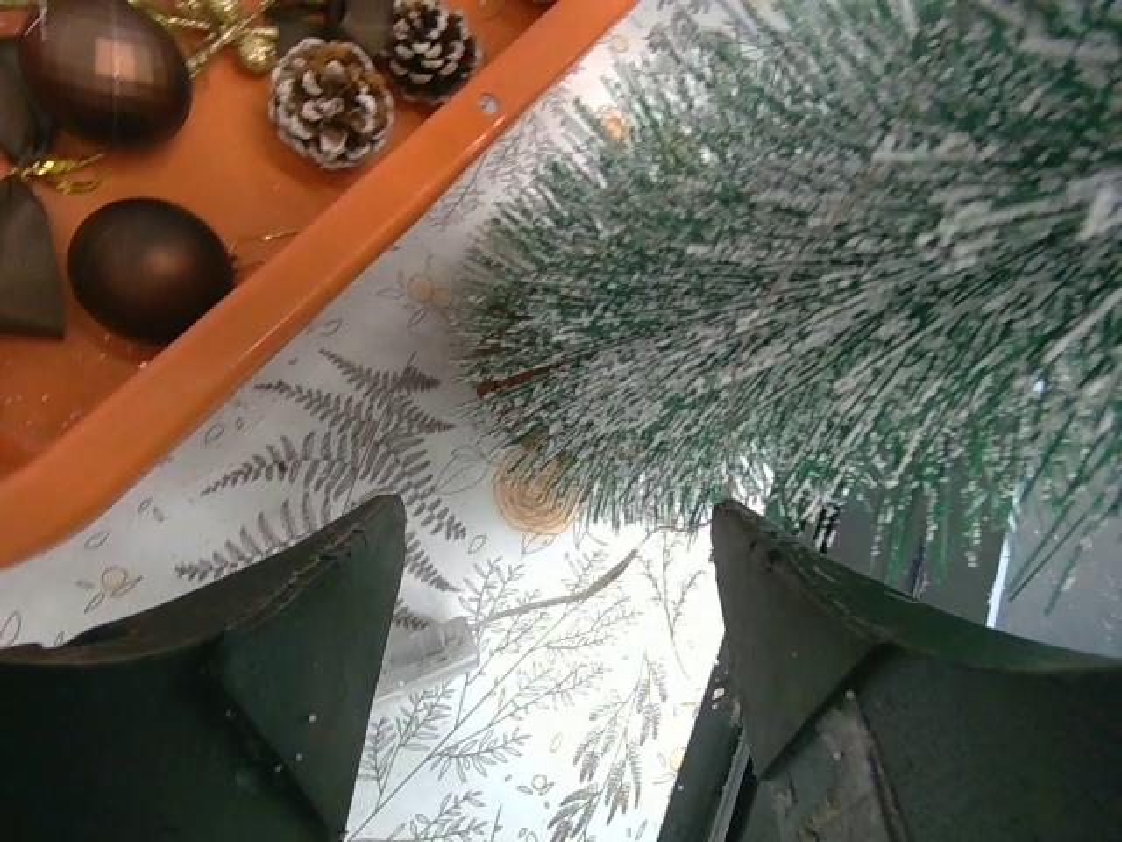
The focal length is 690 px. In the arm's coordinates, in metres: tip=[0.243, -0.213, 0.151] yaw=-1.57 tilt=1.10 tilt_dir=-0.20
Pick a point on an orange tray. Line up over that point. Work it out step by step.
Orange tray: pixel (102, 411)
Where the gripper would land: (431, 536)
Gap right in the image ~ -0.094 m
Gap up in the image ~ 0.021 m
Image right, in the arm's axes = (cos(yaw), sin(yaw)) = (cos(-1.57), sin(-1.57)) = (0.001, -1.000)
Image up, in the arm's axes = (-sin(yaw), cos(yaw)) = (1.000, 0.001)
Move = gap right * image right + gap up * image up = -0.094 * (0.001, -1.000) + 0.021 * (1.000, 0.001) = (0.021, 0.094) m
New position = tip + move = (0.243, -0.213) + (0.021, 0.094) = (0.264, -0.119) m
Length of the move = sqrt(0.021**2 + 0.094**2) = 0.096 m
Lined up before the move (within 0.02 m)? 0.096 >= 0.02, so no
